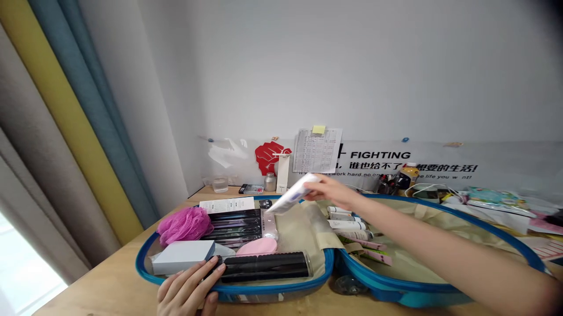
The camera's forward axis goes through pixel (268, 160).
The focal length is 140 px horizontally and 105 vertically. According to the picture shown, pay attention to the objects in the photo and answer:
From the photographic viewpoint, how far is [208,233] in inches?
15.73

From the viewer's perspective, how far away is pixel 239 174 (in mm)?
844

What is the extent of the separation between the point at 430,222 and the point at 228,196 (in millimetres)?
795

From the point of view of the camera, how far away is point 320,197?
33.1 centimetres

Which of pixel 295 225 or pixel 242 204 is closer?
pixel 295 225

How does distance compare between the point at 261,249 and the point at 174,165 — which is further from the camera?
the point at 174,165

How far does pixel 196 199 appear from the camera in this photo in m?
0.699

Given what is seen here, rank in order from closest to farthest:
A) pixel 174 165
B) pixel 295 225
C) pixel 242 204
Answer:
1. pixel 295 225
2. pixel 242 204
3. pixel 174 165

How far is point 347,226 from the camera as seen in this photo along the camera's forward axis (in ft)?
1.346

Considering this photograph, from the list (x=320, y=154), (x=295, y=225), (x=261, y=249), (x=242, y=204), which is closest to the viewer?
(x=261, y=249)

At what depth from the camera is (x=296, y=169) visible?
0.767m

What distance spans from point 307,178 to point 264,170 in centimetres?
48.5

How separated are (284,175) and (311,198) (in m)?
0.404

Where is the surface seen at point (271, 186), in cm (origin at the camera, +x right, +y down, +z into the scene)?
(1.5, 19.0, 77.3)

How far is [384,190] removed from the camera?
691 mm

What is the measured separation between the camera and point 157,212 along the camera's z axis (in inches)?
28.80

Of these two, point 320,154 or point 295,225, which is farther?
point 320,154

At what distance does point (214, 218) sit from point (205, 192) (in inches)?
13.70

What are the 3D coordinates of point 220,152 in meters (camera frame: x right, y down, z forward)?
(-0.285, -0.064, 0.819)

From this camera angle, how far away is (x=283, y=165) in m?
0.730

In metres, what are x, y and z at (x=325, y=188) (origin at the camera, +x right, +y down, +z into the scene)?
(0.110, 0.072, 0.272)

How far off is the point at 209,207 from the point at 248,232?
0.153 m

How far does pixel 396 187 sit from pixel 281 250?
28.74 inches
